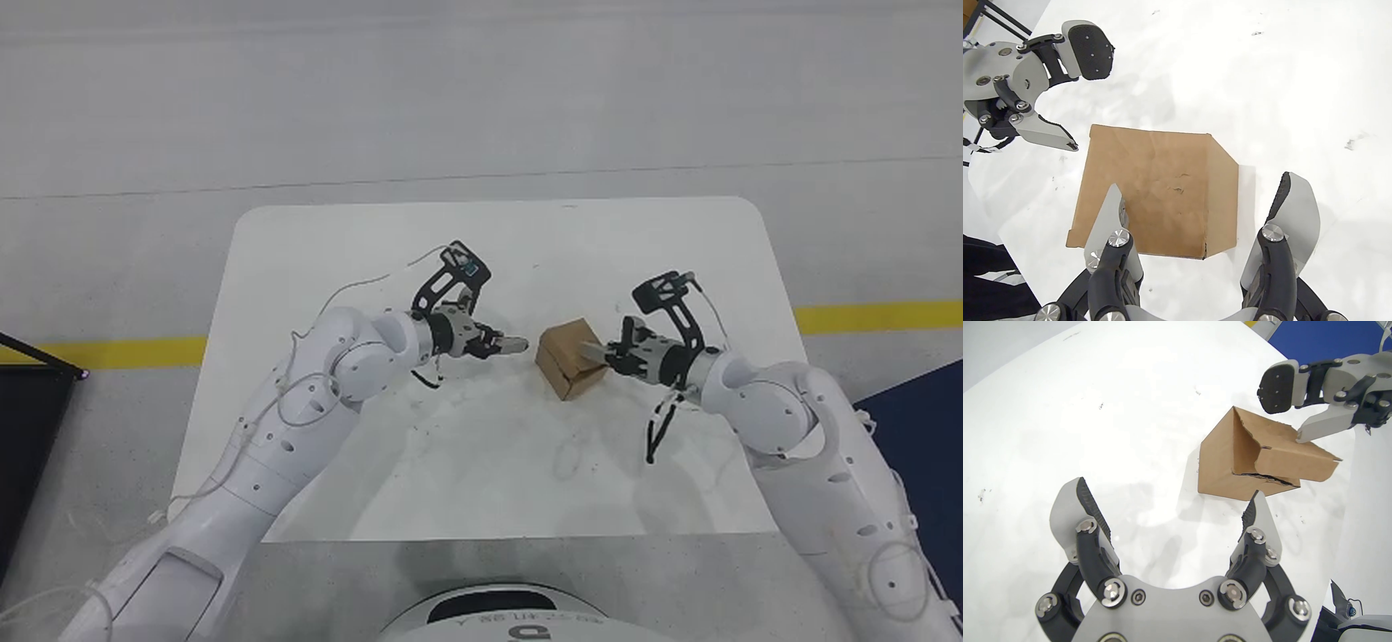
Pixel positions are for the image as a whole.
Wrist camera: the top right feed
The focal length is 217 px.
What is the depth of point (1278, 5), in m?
0.234
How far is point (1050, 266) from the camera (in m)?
0.309
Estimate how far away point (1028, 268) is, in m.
0.331
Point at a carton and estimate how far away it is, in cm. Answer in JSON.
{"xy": [1159, 175], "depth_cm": 13.4}
